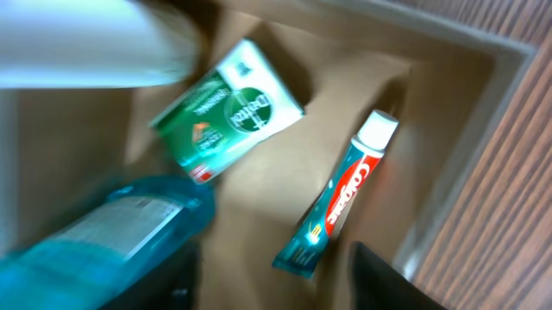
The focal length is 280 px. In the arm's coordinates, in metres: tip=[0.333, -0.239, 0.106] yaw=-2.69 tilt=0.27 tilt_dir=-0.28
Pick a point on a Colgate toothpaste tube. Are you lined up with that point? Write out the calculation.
Colgate toothpaste tube: at (297, 258)
Spot straight below the gripper: (306, 161)
Error right in the picture ≈ -0.002 m
Error up in the picture ≈ -0.070 m
Picture right, in the arm's axes = (cos(yaw), sin(yaw)) = (cos(-2.69), sin(-2.69)) = (-0.900, -0.436)
Picture up, in the arm's axes = (-sin(yaw), cos(yaw)) = (0.436, -0.900)
Move = error right × picture right + error up × picture up = -0.002 × (-0.900, -0.436) + (-0.070) × (0.436, -0.900) = (-0.029, 0.064) m
New position = tip + move = (0.333, -0.239) + (-0.029, 0.064) = (0.304, -0.175) m
Distance to move = √((-0.029)² + 0.064²) = 0.070 m
Lined up (within 0.02 m)? 0.070 ≥ 0.02, so no
